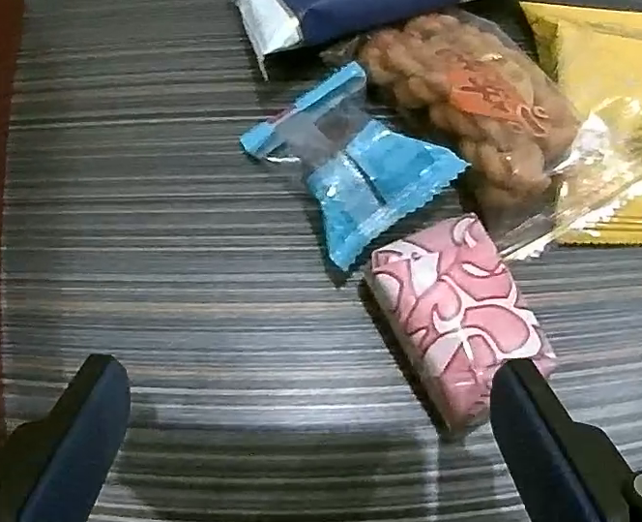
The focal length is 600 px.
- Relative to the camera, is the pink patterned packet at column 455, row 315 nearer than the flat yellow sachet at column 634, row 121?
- yes
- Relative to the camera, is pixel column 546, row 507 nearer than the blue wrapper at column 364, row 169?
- yes
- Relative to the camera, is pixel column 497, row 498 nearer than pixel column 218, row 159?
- yes
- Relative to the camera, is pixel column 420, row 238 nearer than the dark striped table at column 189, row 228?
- yes
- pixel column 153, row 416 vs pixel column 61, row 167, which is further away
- pixel column 61, row 167
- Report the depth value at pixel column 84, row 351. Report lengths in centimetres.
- 16.1cm
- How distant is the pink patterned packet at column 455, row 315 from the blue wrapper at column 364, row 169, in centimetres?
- 4.5cm
